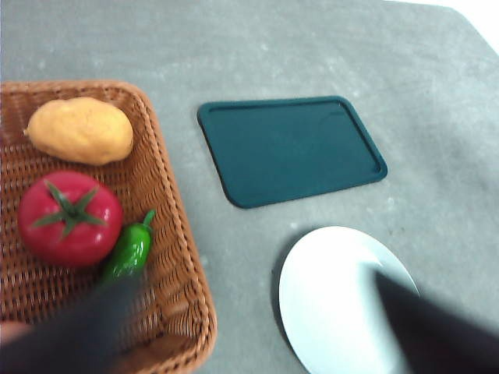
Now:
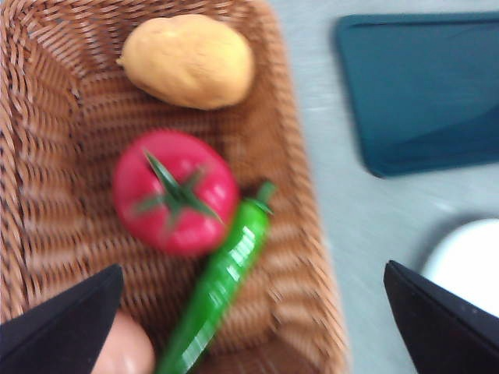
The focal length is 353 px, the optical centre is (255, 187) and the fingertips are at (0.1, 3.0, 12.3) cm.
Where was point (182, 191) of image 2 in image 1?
[76, 210]
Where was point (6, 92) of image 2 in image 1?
out of view
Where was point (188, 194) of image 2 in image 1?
[81, 212]
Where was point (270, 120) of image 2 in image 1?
[150, 166]
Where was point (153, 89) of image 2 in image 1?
[52, 149]
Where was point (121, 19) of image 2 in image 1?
[27, 104]
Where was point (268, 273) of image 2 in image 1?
[158, 286]
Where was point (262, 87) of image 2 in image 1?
[142, 145]
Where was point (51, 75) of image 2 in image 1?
out of view
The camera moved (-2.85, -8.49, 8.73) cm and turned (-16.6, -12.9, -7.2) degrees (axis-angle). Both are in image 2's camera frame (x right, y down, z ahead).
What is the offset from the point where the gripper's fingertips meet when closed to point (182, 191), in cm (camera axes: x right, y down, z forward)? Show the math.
In image 1: (76, 210)
Lens distortion: small
With the camera's turn undone = (76, 210) rotated by (16.6, 12.9, 7.2) degrees = (168, 92)
Disparity in y = 92 − 191 = -99 px
Pixels from centre = 92 − 187 = -95 px
Depth = (focal length × move down − pixels from centre × move ahead) ÷ disparity = (353 × (-8.49) − (-95) × 8.73) ÷ (-99) = (-2996.97 − (-829.35)) ÷ (-99) = -2167.62 ÷ (-99) = 21.9 cm
Right of the camera = (x − centre x) × depth ÷ focal length = (182 − 255) × 21.9 ÷ 353 = -4.5 cm
Down from the camera = (y − centre y) × depth ÷ focal length = (191 − 187) × 21.9 ÷ 353 = 0.2 cm
From the fingertips = (right, down, depth) − fingertips = (-4.5, 0.2, 21.9) − (0.1, 3.0, 12.3) = (-4.6, -2.8, 9.6) cm
Is that point where the fingertips would close? no
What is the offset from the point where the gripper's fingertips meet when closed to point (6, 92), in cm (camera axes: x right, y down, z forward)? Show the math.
In image 1: out of view, so can't triangulate
Estimated depth ≈ 22.5 cm
Right of the camera = (x − centre x) × depth ÷ focal length = (6 − 255) × 22.5 ÷ 353 = -15.9 cm
Down from the camera = (y − centre y) × depth ÷ focal length = (92 − 187) × 22.5 ÷ 353 = -6.1 cm
From the fingertips = (right, down, depth) − fingertips = (-15.9, -6.1, 22.5) − (0.1, 3.0, 12.3) = (-16.0, -9.1, 10.2) cm
Is that point where the fingertips would close? no
